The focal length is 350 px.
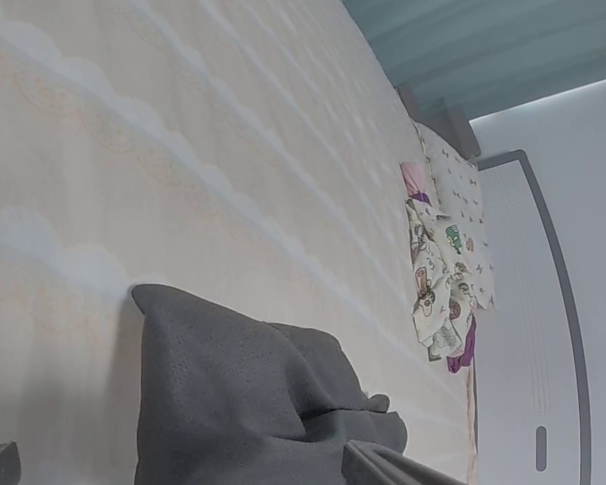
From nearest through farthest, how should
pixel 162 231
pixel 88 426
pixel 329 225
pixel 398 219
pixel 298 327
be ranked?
1. pixel 88 426
2. pixel 162 231
3. pixel 298 327
4. pixel 329 225
5. pixel 398 219

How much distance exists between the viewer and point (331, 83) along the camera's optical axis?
483mm

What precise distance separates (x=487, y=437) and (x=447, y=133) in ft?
4.548

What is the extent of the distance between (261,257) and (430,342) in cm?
50.2

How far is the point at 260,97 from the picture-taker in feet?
0.881

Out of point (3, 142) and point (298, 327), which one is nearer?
point (3, 142)

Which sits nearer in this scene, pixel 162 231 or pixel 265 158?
pixel 162 231

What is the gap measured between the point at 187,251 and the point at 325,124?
0.942 ft

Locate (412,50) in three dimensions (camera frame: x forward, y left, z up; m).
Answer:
(1.617, -0.553, 0.883)

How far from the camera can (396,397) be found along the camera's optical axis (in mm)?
414

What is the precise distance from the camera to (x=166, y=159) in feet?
0.514

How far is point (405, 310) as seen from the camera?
530 millimetres

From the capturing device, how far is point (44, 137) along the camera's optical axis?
0.101 meters

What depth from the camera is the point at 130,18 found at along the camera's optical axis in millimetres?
159

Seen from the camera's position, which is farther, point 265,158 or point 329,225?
point 329,225

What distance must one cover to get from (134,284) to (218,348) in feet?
0.134

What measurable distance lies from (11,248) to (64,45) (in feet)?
0.309

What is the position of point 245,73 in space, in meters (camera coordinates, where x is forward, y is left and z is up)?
(0.258, 0.037, 0.129)

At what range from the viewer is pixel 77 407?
0.089 meters

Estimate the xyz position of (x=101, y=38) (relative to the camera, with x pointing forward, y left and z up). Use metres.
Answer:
(0.136, 0.087, 0.100)

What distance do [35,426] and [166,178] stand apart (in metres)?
0.117

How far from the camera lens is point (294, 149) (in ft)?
0.976

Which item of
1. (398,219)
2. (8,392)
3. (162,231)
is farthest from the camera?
(398,219)
